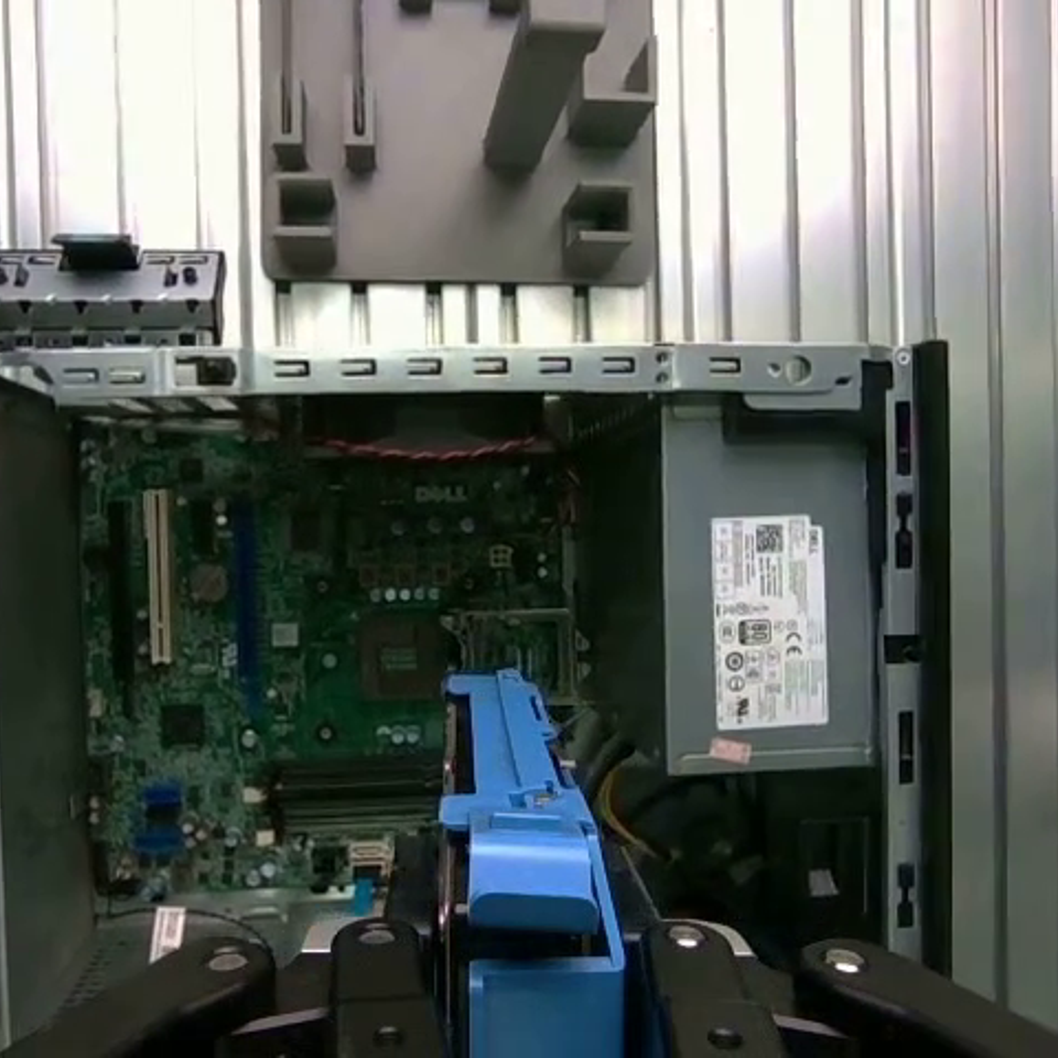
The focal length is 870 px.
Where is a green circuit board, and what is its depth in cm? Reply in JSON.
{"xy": [287, 596], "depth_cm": 44.3}
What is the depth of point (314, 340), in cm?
46.0
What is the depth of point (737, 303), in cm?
48.0
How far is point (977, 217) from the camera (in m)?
0.492
